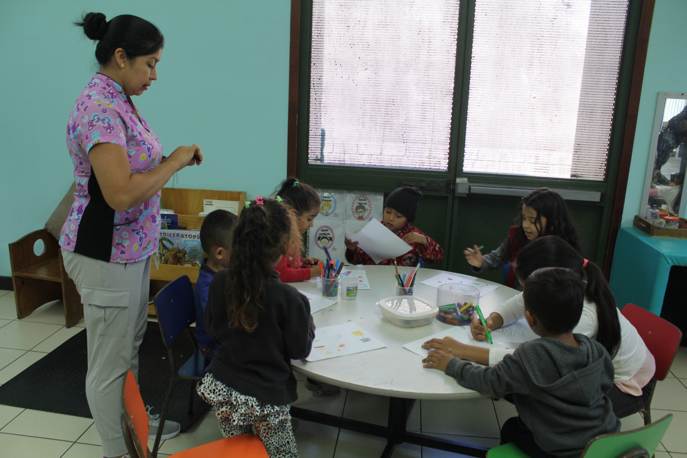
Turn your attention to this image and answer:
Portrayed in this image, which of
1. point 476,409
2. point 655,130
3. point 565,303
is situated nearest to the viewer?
point 565,303

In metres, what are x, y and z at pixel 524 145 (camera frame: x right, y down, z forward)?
(1.29, -0.59, 3.16)

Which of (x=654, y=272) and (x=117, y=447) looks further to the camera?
(x=654, y=272)

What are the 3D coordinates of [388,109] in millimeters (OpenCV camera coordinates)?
(330, -872, 3234)

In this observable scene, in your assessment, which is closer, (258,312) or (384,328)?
(258,312)

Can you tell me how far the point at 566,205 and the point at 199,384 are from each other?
2.28 m

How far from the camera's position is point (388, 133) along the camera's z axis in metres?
3.27

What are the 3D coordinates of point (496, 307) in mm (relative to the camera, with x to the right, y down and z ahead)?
(640, 327, 1856)

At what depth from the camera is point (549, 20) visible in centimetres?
298

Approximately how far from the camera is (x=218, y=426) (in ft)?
6.99

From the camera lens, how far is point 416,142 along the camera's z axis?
325cm

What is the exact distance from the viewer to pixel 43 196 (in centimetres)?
358

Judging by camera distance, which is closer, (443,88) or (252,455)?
(252,455)

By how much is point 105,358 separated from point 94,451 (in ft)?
2.18

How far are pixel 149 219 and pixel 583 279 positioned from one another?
1613mm

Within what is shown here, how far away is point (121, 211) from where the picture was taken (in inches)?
59.4

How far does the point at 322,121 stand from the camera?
10.9ft

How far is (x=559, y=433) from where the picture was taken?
125 cm

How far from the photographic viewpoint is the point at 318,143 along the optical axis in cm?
334

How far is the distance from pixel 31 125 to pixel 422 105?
9.96ft

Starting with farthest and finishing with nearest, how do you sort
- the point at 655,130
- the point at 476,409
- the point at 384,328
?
the point at 655,130 > the point at 476,409 > the point at 384,328

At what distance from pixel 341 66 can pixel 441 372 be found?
2.49 meters

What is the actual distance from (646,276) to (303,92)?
256 centimetres
